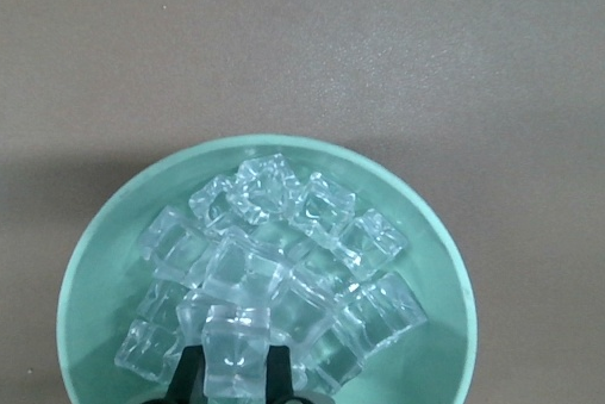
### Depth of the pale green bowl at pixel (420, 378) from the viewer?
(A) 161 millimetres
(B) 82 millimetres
(A)

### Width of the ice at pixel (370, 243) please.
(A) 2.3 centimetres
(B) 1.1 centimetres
(A)

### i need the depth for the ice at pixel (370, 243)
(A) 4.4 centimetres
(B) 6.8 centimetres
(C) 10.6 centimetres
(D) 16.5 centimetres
(D)

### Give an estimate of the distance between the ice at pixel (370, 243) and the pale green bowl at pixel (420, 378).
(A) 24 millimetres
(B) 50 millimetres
(B)

